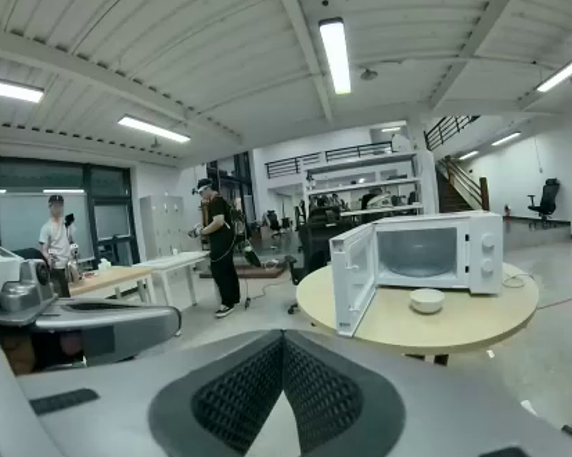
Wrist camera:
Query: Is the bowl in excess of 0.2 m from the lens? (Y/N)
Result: Y
